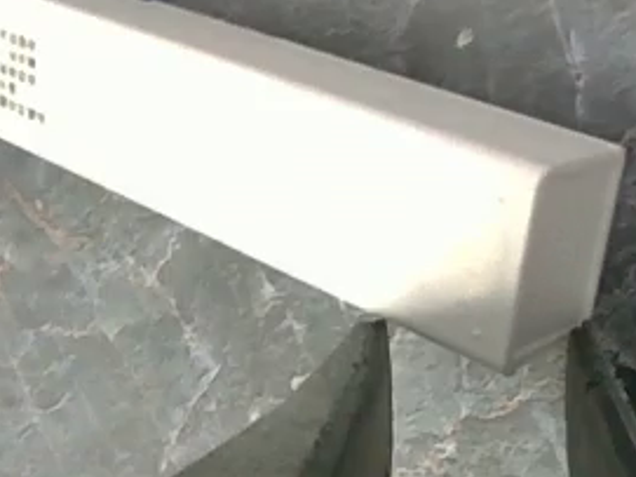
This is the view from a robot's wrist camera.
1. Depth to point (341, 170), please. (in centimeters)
13.9 cm
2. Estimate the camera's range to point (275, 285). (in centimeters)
19.3 cm
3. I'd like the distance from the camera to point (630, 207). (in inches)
5.5 in
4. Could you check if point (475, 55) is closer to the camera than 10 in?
Yes
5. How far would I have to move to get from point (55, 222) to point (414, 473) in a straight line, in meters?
0.106 m
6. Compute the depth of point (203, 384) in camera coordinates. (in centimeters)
21.5 cm
